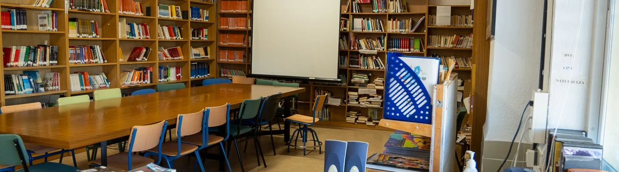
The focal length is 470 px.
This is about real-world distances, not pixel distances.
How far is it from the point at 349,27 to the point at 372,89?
975 millimetres

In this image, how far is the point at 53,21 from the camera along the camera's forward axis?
4.97 metres

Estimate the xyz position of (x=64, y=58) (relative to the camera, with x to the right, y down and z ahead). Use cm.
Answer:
(-265, -30, 510)

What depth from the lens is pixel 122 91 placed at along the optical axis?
6070 mm

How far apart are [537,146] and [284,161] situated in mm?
3187

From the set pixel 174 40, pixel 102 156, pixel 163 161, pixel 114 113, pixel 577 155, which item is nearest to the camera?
pixel 577 155

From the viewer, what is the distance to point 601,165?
1711 mm

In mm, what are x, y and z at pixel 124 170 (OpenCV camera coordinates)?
(-1194, 548, 3045)

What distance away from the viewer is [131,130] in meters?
2.91

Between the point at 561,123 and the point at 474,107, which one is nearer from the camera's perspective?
the point at 561,123

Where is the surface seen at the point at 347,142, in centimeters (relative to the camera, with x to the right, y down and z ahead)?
(16, 25, 206)

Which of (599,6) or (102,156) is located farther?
(102,156)

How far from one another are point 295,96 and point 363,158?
4.15 metres

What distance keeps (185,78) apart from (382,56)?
2.96 meters

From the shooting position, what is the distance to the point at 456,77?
8.77ft

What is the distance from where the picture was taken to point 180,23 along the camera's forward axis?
7.13 metres

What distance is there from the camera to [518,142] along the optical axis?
2.43m

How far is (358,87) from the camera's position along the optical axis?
7043 millimetres

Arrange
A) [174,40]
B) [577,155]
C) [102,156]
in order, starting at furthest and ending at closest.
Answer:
[174,40] → [102,156] → [577,155]

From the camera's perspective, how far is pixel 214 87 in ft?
18.9

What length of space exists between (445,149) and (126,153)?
7.81ft

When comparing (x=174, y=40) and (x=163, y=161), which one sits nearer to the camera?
(x=163, y=161)

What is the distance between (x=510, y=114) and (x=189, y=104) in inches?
105
